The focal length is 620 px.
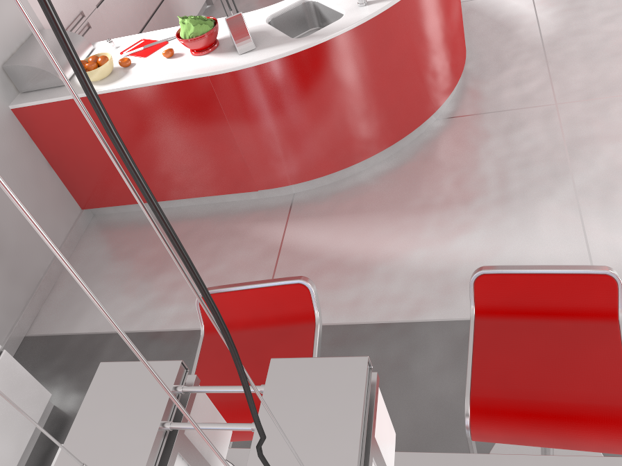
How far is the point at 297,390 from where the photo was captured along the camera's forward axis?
586 mm

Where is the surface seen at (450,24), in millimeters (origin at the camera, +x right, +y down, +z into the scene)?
(806, -1201, 3517)

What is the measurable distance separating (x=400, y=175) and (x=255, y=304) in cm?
173

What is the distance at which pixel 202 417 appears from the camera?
68 cm

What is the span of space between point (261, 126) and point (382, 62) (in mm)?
711

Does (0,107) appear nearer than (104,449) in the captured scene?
No

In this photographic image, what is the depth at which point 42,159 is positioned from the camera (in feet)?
11.8

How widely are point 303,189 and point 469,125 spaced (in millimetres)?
1052

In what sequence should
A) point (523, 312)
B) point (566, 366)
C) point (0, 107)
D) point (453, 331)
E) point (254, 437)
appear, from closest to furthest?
1. point (254, 437)
2. point (566, 366)
3. point (523, 312)
4. point (453, 331)
5. point (0, 107)

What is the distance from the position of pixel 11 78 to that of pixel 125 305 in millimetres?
1402

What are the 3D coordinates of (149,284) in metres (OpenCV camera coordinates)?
(-0.88, 0.28, 3.37)

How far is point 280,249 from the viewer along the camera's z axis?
3.29 meters

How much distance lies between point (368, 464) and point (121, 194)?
3.44 metres

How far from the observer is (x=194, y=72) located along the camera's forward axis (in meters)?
3.06

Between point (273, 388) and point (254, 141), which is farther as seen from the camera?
point (254, 141)

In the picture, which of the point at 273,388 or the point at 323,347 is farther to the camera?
the point at 323,347

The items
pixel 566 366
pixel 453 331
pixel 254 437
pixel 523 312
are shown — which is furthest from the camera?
pixel 453 331

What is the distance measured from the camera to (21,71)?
3.33 m

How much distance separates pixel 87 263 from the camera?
365cm

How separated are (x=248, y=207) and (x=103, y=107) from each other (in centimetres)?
336

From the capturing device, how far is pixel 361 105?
3.26 m

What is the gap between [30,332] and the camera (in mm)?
3353

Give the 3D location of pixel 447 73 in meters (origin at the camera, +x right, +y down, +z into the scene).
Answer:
(0.80, -0.94, 3.61)
